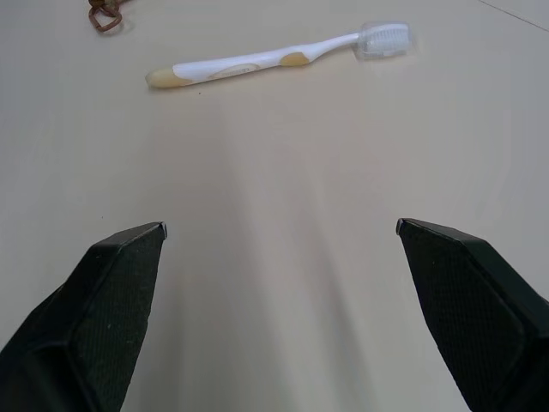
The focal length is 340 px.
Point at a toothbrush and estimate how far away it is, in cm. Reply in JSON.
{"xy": [378, 40], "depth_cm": 24.9}
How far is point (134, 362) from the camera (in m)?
0.077
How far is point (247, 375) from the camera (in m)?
0.146
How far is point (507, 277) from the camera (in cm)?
6.4
